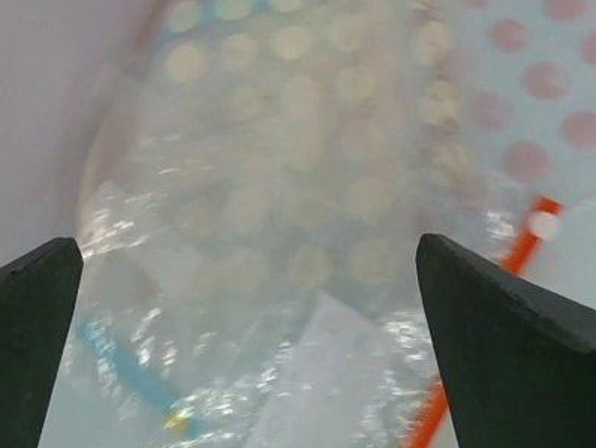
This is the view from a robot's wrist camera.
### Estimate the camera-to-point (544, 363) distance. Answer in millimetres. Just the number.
90

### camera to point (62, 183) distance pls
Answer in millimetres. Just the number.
440

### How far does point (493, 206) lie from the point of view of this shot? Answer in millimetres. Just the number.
354

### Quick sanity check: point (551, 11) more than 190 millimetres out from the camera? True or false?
true

